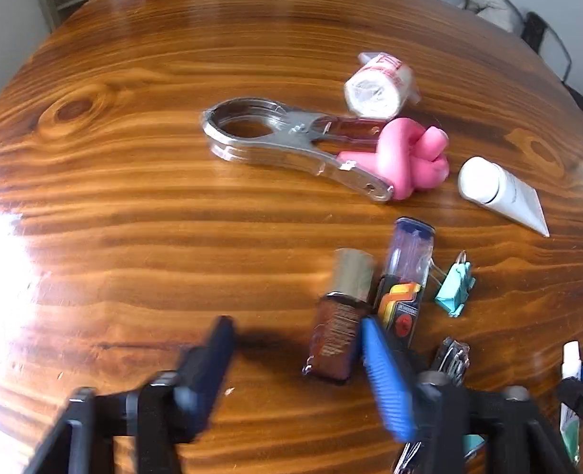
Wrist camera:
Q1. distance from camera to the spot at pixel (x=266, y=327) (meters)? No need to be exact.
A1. 0.13 meters

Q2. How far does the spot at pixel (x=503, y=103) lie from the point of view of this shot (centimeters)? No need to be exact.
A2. 24 centimeters

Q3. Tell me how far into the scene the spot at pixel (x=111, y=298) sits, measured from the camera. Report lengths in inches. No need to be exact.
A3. 5 inches

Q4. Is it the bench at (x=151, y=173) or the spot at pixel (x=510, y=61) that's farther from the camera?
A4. the spot at pixel (x=510, y=61)

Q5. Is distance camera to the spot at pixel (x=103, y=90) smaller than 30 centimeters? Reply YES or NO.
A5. YES

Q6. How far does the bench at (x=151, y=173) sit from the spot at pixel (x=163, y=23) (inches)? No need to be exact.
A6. 9 inches

